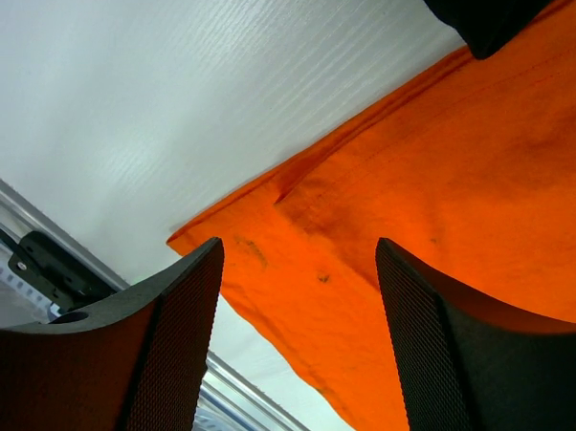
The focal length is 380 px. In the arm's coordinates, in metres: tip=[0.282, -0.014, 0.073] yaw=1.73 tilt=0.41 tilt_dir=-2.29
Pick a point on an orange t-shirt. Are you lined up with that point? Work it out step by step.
Orange t-shirt: pixel (479, 165)
Going straight down, the gripper lands at: (331, 176)
Gap right in the image ≈ 0.071 m
Gap up in the image ≈ 0.017 m
Image right, in the arm's axes = (cos(yaw), sin(yaw)) = (cos(1.73), sin(1.73)) = (-0.159, 0.987)
Image up, in the arm's axes = (-sin(yaw), cos(yaw)) = (-0.987, -0.159)
Move = gap right × image right + gap up × image up = 0.071 × (-0.159, 0.987) + 0.017 × (-0.987, -0.159) = (-0.028, 0.067) m
Goal = tip + move = (0.282, -0.014) + (-0.028, 0.067) = (0.254, 0.053) m
Distance to move = √((-0.028)² + 0.067²) = 0.073 m
Lined up (within 0.02 m)? 0.073 ≥ 0.02, so no
